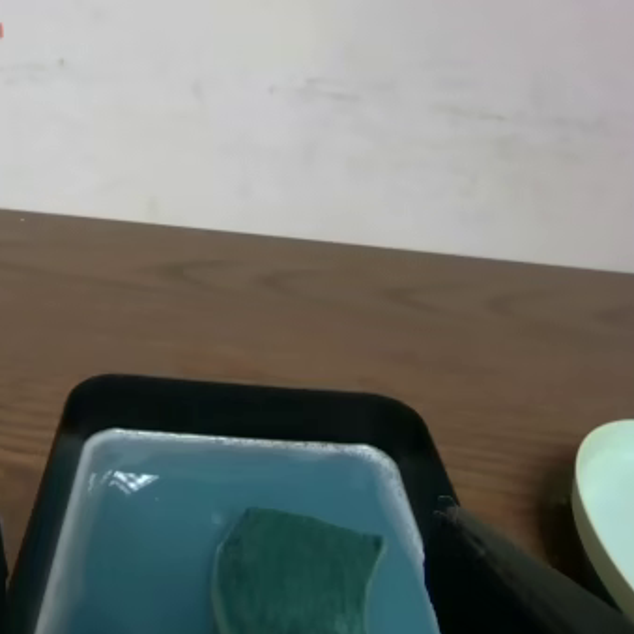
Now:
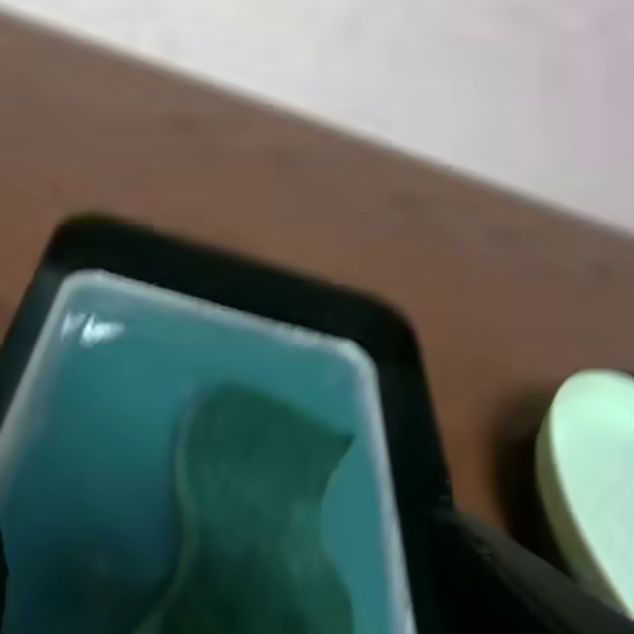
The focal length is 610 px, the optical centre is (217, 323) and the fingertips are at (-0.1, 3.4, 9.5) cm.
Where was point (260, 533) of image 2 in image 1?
out of view
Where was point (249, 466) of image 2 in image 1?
[283, 590]
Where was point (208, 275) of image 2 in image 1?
[216, 411]
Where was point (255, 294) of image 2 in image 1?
[263, 419]
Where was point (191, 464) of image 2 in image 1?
[227, 601]
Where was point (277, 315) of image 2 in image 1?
[289, 434]
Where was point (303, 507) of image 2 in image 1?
[344, 621]
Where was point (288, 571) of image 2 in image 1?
out of view
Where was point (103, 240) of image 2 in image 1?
[114, 398]
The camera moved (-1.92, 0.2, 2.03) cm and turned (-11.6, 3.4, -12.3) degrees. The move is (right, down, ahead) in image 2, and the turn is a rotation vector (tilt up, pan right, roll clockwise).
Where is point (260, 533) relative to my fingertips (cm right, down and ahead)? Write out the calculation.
In image 1: out of view, so can't triangulate
Depth by eye ≈ 21.8 cm
Right of the camera = (x - centre x) · depth / focal length = (260 - 217) · 21.8 / 610 = 1.5 cm
Down from the camera = (y - centre y) · depth / focal length = (533 - 323) · 21.8 / 610 = 7.5 cm
Offset = (right, down, depth) - fingertips = (1.5, 7.5, 21.8) - (-0.1, 3.4, 9.5) = (1.6, 4.1, 12.3) cm
Between the fingers? no
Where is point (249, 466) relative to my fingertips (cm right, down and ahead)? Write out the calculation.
In image 1: (283, 590)
Lens distortion: small
Corrected for the turn = (283, 590) rotated by (11.6, -3.4, 12.3) degrees = (202, 457)
Shift in x = 202 - 249 = -47 px
Pixels from centre = 202 - 217 = -15 px
Depth = (focal length · move right - pixels from centre · move ahead) / shift = (610 · (-1.92) - (-15) · 2.03) / (-47) = (-1171.2 - (-30.45)) / (-47) = -1140.75 / (-47) = 24.3 cm
Right of the camera = (x - centre x) · depth / focal length = (249 - 217) · 24.3 / 610 = 1.3 cm
Down from the camera = (y - centre y) · depth / focal length = (466 - 323) · 24.3 / 610 = 5.7 cm
Offset = (right, down, depth) - fingertips = (1.3, 5.7, 24.3) - (-0.1, 3.4, 9.5) = (1.4, 2.3, 14.8) cm
Between the fingers? no
